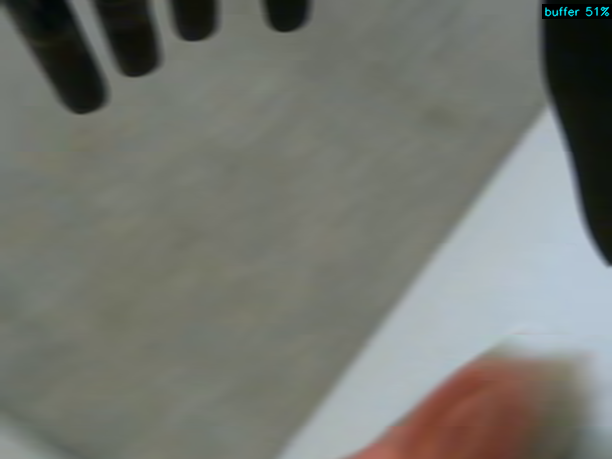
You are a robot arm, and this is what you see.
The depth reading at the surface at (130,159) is 63.9 cm.
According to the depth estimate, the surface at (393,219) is 69.6 cm from the camera.
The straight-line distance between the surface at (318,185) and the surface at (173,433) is 34.4 cm.
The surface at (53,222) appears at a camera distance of 63.0 cm.
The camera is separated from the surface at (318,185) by 67.7 cm.
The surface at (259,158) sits 66.3 cm from the camera.
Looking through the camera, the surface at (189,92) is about 64.5 cm away.
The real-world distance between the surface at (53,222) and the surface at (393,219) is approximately 40.0 cm.
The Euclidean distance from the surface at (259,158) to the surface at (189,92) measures 11.0 cm.
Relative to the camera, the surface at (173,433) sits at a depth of 66.8 cm.
